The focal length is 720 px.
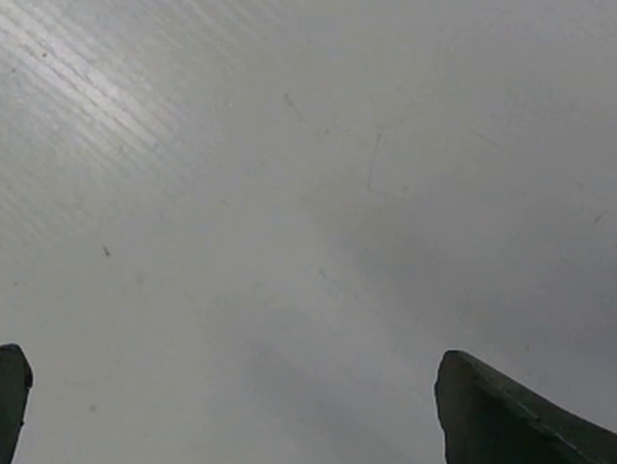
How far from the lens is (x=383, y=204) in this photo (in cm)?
25.6

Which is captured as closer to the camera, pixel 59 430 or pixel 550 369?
pixel 550 369

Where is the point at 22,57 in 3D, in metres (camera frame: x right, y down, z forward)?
(-0.103, -0.063, 0.256)

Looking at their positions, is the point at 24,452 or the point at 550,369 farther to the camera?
the point at 24,452

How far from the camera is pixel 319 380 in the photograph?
27.5cm

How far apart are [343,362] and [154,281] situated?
0.256 ft

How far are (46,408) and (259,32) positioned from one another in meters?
0.174

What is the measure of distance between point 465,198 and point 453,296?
35mm

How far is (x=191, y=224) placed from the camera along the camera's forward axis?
265 mm

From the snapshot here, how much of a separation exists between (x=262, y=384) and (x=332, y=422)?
0.031 m

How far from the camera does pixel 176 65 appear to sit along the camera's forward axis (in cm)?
25.2

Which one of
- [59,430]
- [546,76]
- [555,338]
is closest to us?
[546,76]

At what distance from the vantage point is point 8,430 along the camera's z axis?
134mm

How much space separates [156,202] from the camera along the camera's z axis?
10.41 inches

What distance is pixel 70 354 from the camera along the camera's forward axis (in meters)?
0.283

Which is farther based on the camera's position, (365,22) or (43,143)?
(43,143)

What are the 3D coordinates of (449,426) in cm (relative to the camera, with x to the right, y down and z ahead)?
(2.7, 3.8, 14.1)

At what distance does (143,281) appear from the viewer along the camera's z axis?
0.893ft

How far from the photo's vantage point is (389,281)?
262mm

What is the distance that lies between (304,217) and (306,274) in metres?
0.021

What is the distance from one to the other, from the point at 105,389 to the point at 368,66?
16.2 centimetres

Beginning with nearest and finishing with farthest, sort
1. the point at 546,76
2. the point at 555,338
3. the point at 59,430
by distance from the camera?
the point at 546,76
the point at 555,338
the point at 59,430

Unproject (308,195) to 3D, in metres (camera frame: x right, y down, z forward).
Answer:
(0.000, -0.013, 0.258)
